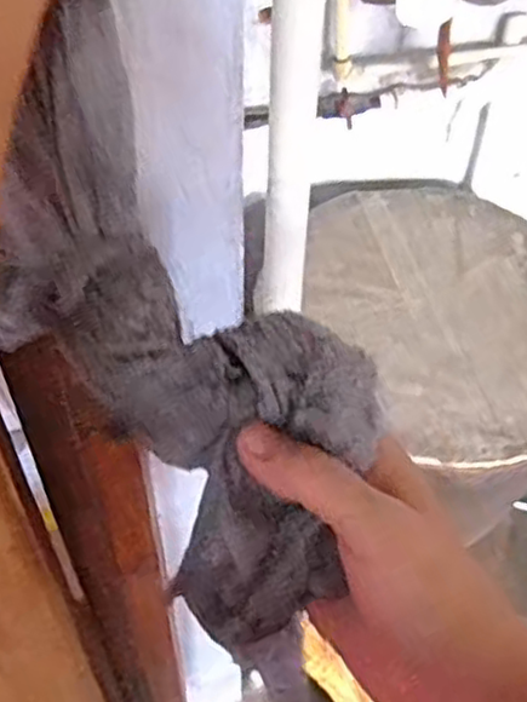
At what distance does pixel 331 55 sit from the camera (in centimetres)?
115.1

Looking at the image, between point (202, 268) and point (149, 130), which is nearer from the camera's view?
point (149, 130)

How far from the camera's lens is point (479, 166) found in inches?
53.68

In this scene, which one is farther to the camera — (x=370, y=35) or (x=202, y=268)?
(x=370, y=35)

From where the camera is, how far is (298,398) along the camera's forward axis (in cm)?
30.6

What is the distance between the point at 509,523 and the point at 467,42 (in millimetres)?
895

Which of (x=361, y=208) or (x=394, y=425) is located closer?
(x=394, y=425)

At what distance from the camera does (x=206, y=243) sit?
459mm

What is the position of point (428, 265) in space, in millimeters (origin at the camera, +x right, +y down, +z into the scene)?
(256, -133, 1223)

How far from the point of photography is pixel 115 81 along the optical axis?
0.247 m

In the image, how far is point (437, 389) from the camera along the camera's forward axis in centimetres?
109.0

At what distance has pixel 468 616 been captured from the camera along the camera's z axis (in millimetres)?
294

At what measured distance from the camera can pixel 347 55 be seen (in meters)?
1.155

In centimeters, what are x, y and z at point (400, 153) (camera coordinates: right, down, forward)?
(22.7, -32.8, 128.9)

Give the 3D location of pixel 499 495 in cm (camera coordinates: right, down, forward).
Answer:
(45.4, 27.4, 155.9)

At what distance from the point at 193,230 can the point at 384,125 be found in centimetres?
86.7

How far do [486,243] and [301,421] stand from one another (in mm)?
1030

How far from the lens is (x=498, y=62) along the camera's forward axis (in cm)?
119.2

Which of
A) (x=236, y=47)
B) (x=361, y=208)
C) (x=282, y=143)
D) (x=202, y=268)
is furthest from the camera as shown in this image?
(x=361, y=208)

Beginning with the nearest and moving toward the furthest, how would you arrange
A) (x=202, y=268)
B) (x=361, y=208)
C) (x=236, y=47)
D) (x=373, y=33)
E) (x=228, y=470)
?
(x=228, y=470), (x=236, y=47), (x=202, y=268), (x=373, y=33), (x=361, y=208)

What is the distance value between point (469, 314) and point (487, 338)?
0.047 metres

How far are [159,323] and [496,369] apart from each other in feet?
2.977
